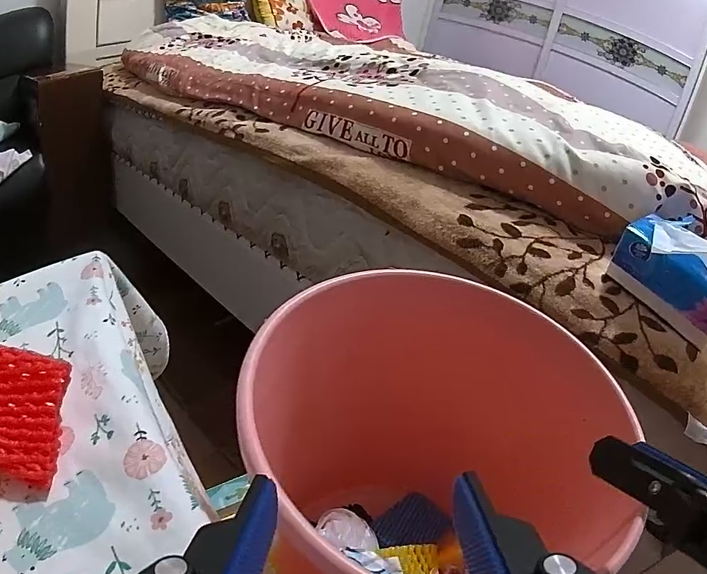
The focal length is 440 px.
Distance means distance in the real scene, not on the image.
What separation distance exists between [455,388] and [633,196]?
0.33 m

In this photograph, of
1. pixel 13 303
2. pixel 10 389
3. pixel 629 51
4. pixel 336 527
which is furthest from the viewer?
pixel 629 51

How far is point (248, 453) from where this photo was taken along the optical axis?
160 mm

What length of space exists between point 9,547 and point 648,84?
2826mm

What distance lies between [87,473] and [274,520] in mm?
130

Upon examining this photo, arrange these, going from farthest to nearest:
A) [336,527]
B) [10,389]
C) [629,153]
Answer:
1. [629,153]
2. [336,527]
3. [10,389]

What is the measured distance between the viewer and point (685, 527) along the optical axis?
9.1 centimetres

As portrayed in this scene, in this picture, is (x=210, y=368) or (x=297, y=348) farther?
(x=210, y=368)

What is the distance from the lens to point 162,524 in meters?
0.16

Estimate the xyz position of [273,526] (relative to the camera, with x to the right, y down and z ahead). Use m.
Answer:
(-0.022, 0.062, 0.102)

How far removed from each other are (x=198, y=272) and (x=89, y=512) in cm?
80.2

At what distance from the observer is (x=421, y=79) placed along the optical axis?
66.7cm

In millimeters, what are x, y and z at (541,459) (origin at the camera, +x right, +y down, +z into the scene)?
(136, 120, 279)

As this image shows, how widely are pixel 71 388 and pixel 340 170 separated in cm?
42.8

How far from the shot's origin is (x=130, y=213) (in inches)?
43.46

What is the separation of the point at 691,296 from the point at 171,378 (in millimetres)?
969

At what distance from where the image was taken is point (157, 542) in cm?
15.0

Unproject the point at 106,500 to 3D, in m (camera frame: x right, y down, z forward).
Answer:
(-0.116, 0.092, 0.162)

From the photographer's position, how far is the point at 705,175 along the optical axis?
0.59m

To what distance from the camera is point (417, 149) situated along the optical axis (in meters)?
0.54

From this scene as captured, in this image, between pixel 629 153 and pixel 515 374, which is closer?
pixel 515 374

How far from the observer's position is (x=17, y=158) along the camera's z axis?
33.45 inches

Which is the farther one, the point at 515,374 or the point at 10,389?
the point at 515,374
